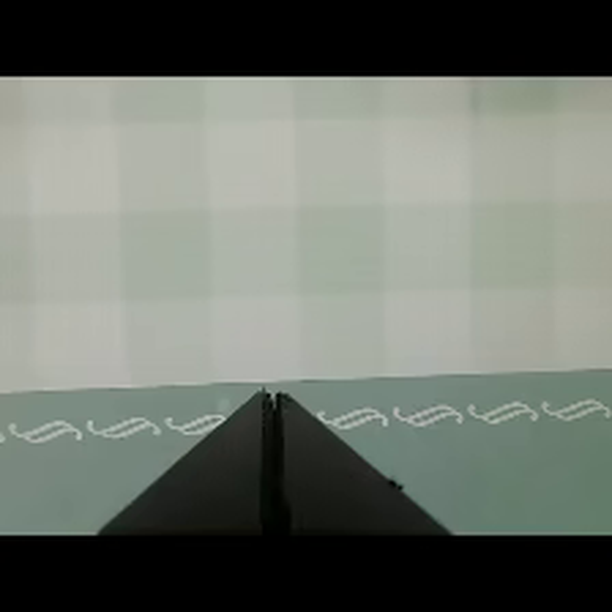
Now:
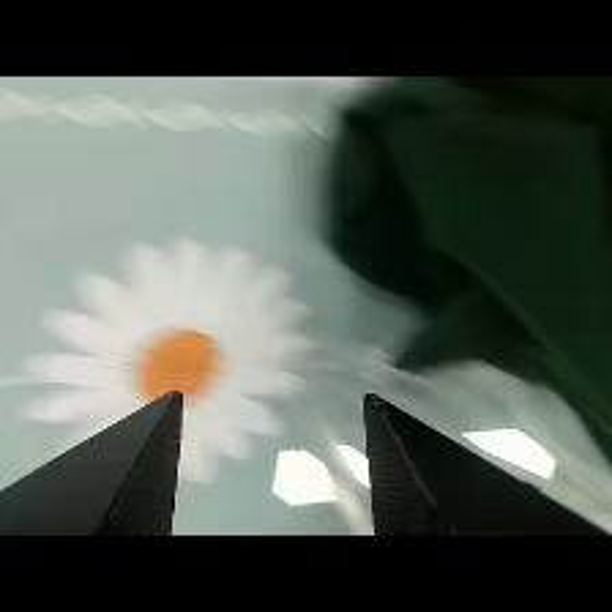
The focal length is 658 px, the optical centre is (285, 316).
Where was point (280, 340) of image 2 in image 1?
out of view
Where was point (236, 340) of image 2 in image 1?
out of view
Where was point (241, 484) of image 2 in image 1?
out of view
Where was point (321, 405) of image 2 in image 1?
out of view
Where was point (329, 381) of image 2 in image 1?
out of view
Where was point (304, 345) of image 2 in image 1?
out of view
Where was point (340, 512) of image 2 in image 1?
out of view
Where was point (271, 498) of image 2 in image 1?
out of view
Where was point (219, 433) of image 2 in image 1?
out of view
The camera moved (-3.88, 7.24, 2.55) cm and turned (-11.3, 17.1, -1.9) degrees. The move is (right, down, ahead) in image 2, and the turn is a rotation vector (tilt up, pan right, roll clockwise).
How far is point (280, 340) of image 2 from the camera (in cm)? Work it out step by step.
Match in image 1: out of view, so can't triangulate
Depth by eye ≈ 31.5 cm
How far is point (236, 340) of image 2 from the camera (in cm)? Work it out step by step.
Match in image 1: out of view, so can't triangulate
Depth by eye ≈ 30.7 cm
